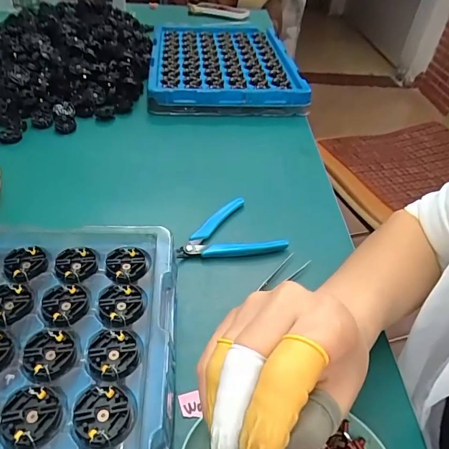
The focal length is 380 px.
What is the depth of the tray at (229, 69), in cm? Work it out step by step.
Edge pixels: (146, 88), (311, 89)
Real size ≈ 32.6 cm
Size in pixels = sqrt((311 - 146)^2 + (89 - 88)^2) = 165 px
Distance = focal length * real size / size in pixels = 380 * 32.6 / 165 = 75.1 cm
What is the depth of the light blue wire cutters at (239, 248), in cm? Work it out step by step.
Edge pixels: (177, 249), (288, 244)
Real size ≈ 11.9 cm
Size in pixels = sqrt((288 - 177)^2 + (249 - 244)^2) = 111 px
Distance = focal length * real size / size in pixels = 380 * 11.9 / 111 = 40.7 cm
